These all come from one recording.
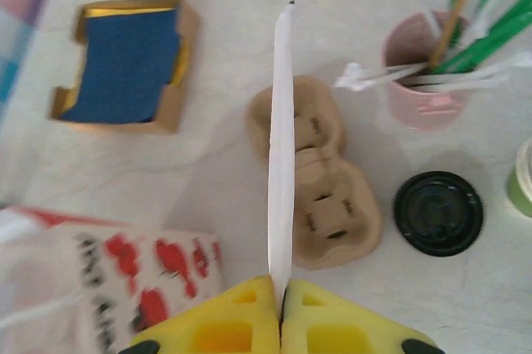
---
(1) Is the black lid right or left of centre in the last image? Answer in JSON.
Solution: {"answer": "right"}
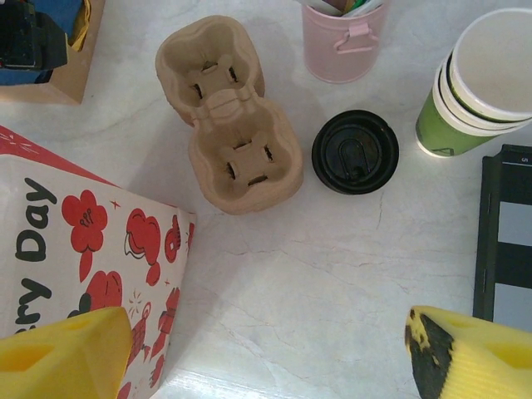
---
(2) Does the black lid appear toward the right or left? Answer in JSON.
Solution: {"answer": "right"}
